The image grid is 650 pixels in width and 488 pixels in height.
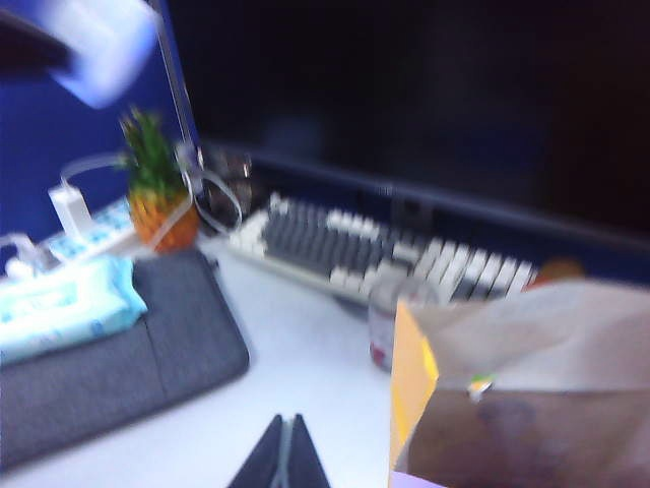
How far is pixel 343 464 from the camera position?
1.515 ft

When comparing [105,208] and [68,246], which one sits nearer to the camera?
[68,246]

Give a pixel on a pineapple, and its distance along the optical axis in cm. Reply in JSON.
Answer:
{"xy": [157, 198], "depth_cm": 70.0}

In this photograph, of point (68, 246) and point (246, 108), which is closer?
point (246, 108)

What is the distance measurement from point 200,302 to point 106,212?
0.32 meters

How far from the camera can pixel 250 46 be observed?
21.88 inches

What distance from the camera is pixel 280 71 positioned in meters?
0.55

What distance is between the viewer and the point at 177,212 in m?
0.72

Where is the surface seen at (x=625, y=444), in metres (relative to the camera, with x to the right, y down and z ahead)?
(0.181, 0.125, 0.285)

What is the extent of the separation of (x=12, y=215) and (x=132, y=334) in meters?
0.31

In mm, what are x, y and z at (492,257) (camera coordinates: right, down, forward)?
(218, 21, 625)

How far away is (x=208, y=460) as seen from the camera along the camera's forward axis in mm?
472

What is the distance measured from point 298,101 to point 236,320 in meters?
0.30

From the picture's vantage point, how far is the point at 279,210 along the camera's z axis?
768 mm

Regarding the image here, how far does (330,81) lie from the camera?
0.52 m

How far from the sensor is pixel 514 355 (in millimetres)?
267

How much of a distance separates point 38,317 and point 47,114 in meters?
0.33

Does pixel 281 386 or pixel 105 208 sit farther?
pixel 105 208
